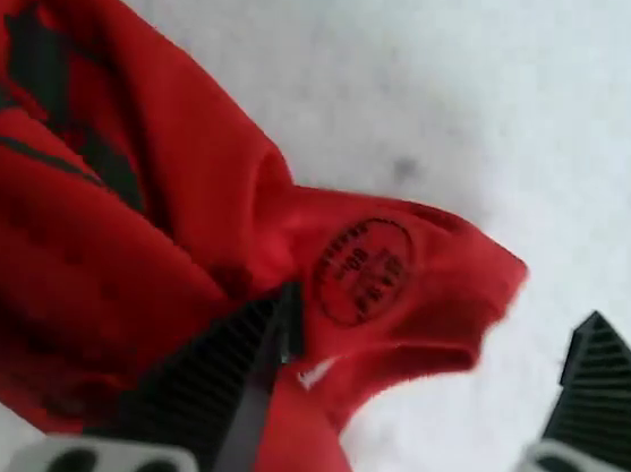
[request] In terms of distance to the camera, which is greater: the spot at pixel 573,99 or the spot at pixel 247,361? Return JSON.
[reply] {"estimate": "spot at pixel 573,99"}
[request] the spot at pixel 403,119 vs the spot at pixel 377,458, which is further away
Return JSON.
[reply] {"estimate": "spot at pixel 377,458"}
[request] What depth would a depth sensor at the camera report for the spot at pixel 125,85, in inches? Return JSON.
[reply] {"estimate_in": 5.4}
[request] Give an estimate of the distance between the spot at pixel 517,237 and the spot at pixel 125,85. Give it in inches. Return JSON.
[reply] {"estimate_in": 4.8}
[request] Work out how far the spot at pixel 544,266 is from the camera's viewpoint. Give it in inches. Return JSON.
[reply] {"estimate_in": 6.3}
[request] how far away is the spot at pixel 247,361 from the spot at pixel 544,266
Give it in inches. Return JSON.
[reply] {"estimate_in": 4.1}
